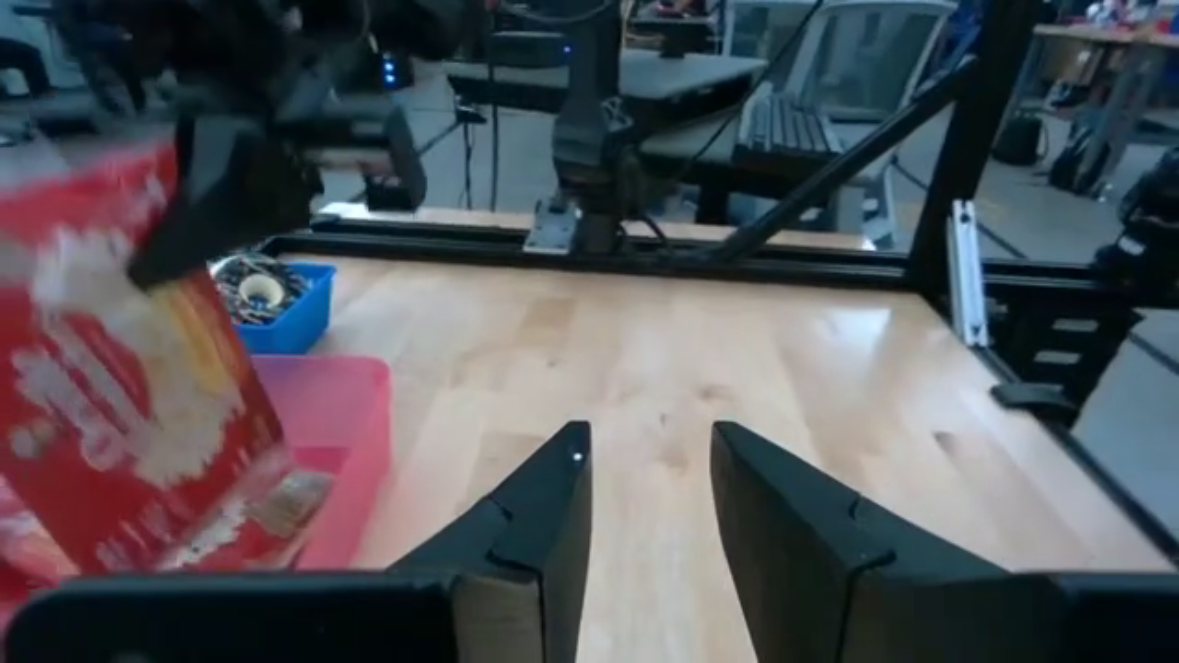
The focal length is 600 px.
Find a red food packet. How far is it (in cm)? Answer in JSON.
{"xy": [140, 435], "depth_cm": 25.1}
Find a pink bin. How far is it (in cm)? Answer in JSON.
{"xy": [328, 393], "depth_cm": 36.9}
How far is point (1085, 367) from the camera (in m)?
0.69
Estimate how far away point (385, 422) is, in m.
0.37
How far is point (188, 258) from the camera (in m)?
0.26
